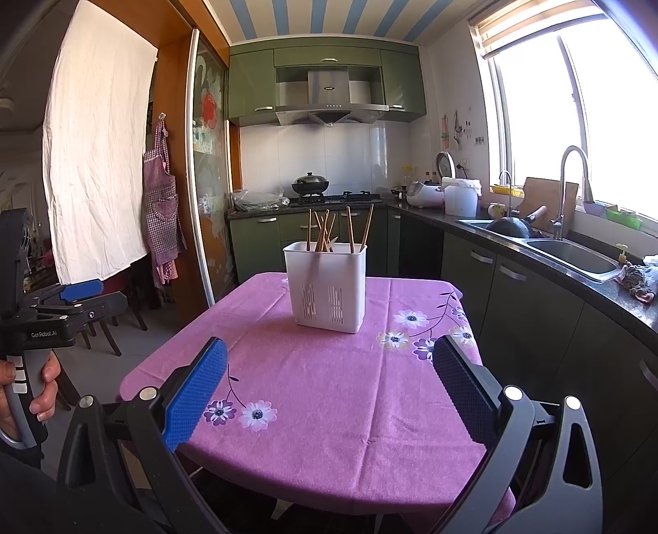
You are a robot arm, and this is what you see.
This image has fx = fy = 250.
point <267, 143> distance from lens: 2193 mm
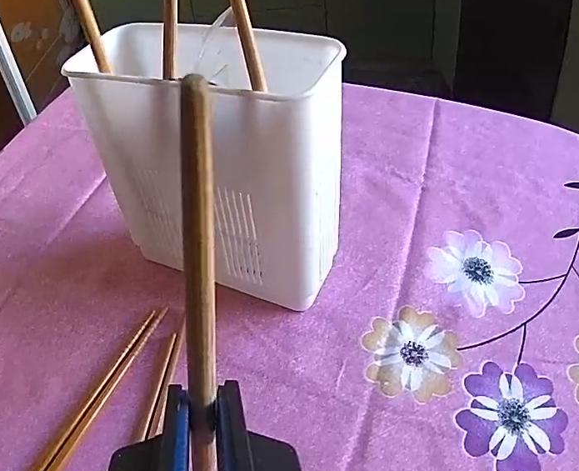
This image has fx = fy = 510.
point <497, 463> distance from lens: 248 mm
